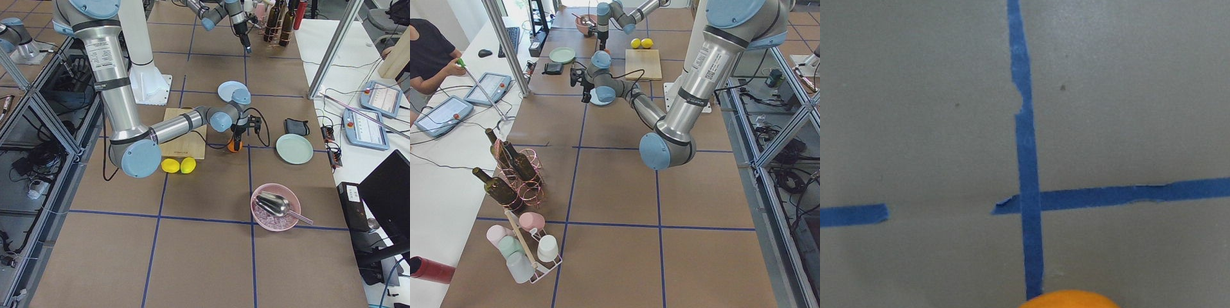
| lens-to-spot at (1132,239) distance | 6.9 inches |
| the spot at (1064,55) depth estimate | 7.2 inches |
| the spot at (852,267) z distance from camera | 7.0 inches |
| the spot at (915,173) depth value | 7.1 inches |
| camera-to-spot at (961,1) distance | 7.3 inches |
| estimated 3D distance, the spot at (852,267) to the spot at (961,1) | 5.7 inches |
